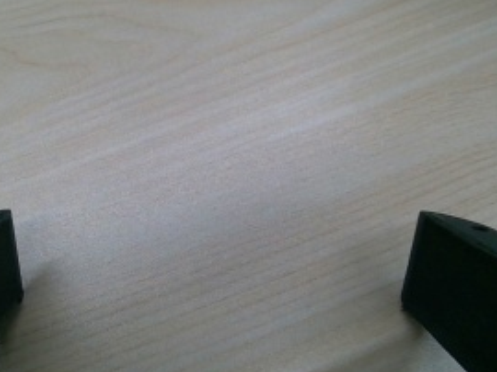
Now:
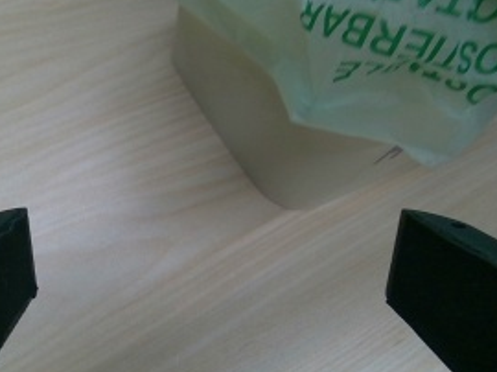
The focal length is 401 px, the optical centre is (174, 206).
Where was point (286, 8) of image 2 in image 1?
out of view
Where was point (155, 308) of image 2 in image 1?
[319, 56]
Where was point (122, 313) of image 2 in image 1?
[274, 58]
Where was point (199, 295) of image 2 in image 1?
[381, 47]
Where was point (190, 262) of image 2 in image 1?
[365, 13]
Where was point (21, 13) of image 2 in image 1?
out of view
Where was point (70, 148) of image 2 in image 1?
out of view
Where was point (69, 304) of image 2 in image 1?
[204, 44]
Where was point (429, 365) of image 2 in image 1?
out of view
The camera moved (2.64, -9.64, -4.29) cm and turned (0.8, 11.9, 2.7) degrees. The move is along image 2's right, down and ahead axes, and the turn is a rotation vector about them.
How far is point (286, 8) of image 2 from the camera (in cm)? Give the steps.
In image 1: out of view, so can't triangulate
Estimated depth ~ 12.5 cm
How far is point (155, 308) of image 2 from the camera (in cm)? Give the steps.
In image 1: (319, 56)
Lens distortion: small
Without the rotation = (319, 56) rotated by (-0.8, -11.9, -2.7) degrees = (223, 65)
Disparity in y = 65 - 308 = -243 px
Pixels from centre = 65 - 206 = -141 px
Depth = (focal length * move down - pixels from centre * move ahead) / disparity = (401 * (-9.64) - (-141) * (-4.29)) / (-243) = (-3865.64 - 604.89) / (-243) = -4470.53 / (-243) = 18.4 cm
